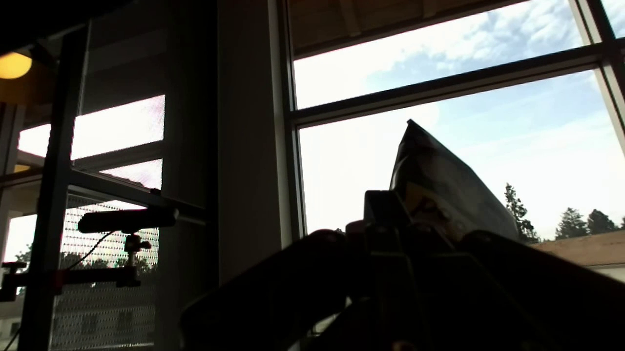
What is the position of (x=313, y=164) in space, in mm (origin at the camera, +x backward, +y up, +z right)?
(-1586, 54, -10)

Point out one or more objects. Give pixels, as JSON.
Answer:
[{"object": "bright window", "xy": [512, 122]}]

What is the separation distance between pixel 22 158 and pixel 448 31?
2.66m

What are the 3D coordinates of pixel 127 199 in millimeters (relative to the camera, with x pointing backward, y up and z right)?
(-981, -62, -514)

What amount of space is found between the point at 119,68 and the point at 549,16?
5.471 ft

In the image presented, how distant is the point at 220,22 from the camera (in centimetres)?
167.7

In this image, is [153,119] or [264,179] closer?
[153,119]

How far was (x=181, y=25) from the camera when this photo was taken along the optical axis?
1.44m

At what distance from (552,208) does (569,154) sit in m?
0.22

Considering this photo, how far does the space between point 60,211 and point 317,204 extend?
93.6cm

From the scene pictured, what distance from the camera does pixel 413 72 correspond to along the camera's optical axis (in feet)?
5.20

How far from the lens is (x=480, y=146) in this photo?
1422mm

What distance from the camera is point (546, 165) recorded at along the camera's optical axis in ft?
4.41

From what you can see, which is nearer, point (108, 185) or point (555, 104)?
point (108, 185)

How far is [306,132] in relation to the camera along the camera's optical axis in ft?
5.37

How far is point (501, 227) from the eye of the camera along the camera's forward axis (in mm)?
180

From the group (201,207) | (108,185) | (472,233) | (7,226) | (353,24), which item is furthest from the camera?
(7,226)

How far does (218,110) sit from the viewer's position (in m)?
1.54
